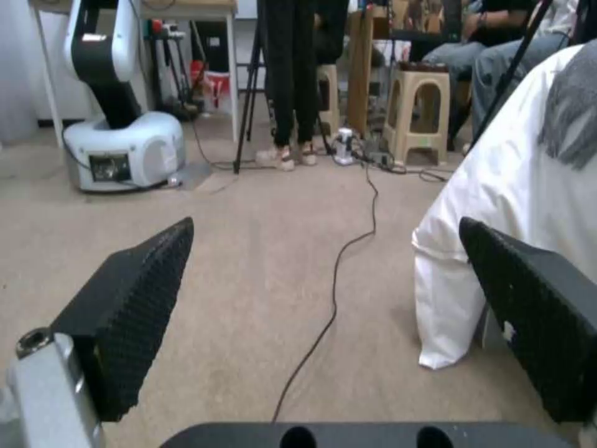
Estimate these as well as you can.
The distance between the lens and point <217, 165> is one hundred eighty-one centimetres.
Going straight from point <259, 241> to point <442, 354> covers sixty-nine centimetres.
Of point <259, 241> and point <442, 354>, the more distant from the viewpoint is point <259, 241>.
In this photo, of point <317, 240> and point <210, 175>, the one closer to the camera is point <317, 240>.
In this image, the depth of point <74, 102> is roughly two hundred twenty-five centimetres.
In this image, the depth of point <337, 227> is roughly one hundred twenty-five centimetres.
